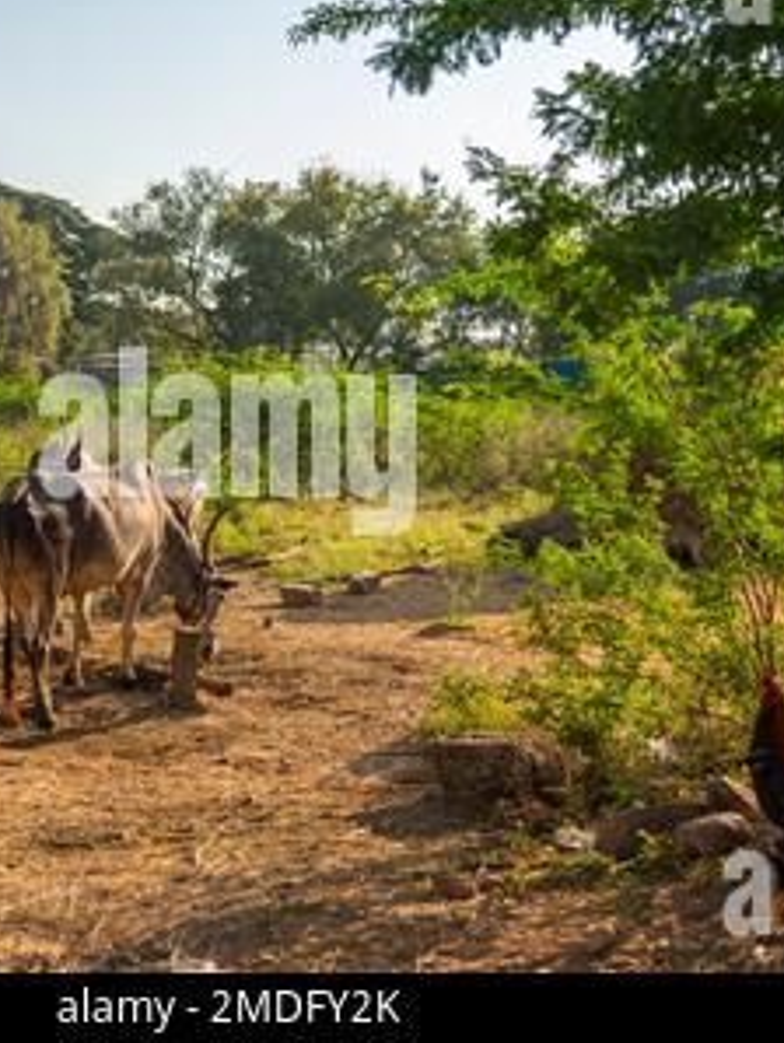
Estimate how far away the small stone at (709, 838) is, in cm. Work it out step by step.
Endpoints: (675, 845), (752, 825)
True size ≈ 29.9 cm
Size in pixels = sqrt((752 - 675)^2 + (845 - 825)^2) = 80 px
Focal length ≈ 1480 px
Depth = focal length * true size / size in pixels = 1480 * 29.9 / 80 = 553.1 cm
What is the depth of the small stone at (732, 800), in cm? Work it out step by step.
Endpoints: (704, 791), (758, 806)
True size ≈ 22.7 cm
Size in pixels = sqrt((758 - 704)^2 + (806 - 791)^2) = 56 px
Depth = focal length * true size / size in pixels = 1480 * 22.7 / 56 = 599.9 cm
